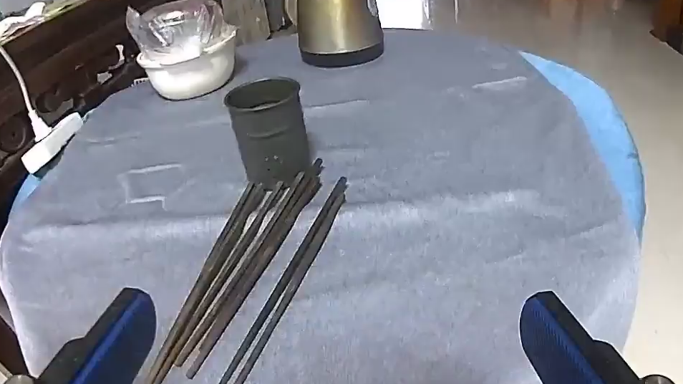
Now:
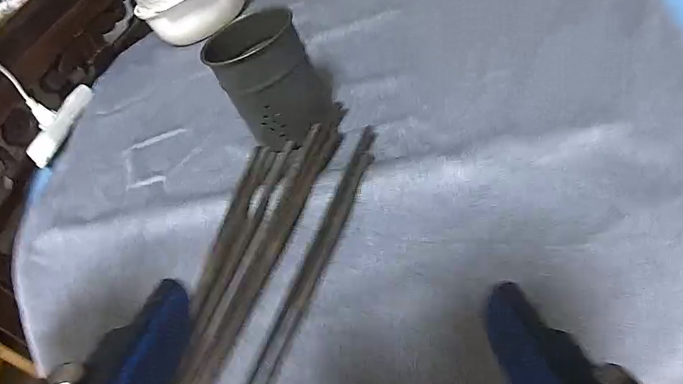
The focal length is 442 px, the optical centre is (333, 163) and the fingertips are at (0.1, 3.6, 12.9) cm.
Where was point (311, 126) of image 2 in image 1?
[297, 173]
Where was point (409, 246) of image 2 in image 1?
[371, 259]
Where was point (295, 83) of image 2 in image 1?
[291, 138]
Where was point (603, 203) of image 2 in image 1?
[514, 239]
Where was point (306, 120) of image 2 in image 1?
[294, 169]
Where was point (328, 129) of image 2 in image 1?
[311, 176]
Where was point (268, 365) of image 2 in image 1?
[263, 332]
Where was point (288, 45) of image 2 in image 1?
[293, 108]
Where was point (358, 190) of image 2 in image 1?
[334, 219]
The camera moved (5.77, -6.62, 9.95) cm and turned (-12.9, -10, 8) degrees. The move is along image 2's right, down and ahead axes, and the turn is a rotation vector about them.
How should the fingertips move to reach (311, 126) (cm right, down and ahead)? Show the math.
In image 1: (297, 173)
Lens distortion: small
Corrected for the turn = (297, 173) rotated by (12.9, 10, -8) degrees = (369, 72)
Parallax in x = 369 − 311 = 58 px
Pixels from centre = 369 − 333 = 36 px
Depth = (focal length × move right − pixels from centre × move ahead) ÷ parallax = (442 × 5.77 − 36 × 9.95) ÷ 58 = (2550.34 − 358.2) ÷ 58 = 2192.14 ÷ 58 = 37.8 cm
Right of the camera = (x − centre x) × depth ÷ focal length = (311 − 333) × 37.8 ÷ 442 = -1.9 cm
Down from the camera = (y − centre y) × depth ÷ focal length = (126 − 163) × 37.8 ÷ 442 = -3.2 cm
Offset = (right, down, depth) − fingertips = (-1.9, -3.2, 37.8) − (0.1, 3.6, 12.9) = (-2.0, -6.8, 24.9) cm
Between the fingers? no
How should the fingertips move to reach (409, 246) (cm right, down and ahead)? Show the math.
In image 1: (371, 259)
Lens distortion: small
Corrected for the turn = (371, 259) rotated by (12.9, 10, -8) degrees = (455, 148)
Parallax in y = 148 − 246 = -98 px
Pixels from centre = 148 − 163 = -15 px
Depth = (focal length × move down − pixels from centre × move ahead) ÷ parallax = (442 × (-6.62) − (-15) × 9.95) ÷ (-98) = (-2926.04 − (-149.25)) ÷ (-98) = -2776.79 ÷ (-98) = 28.3 cm
Right of the camera ≈ 5.0 cm
Down from the camera ≈ 5.5 cm
Offset = (right, down, depth) − fingertips = (5.0, 5.5, 28.3) − (0.1, 3.6, 12.9) = (4.9, 1.9, 15.4) cm
Between the fingers? no
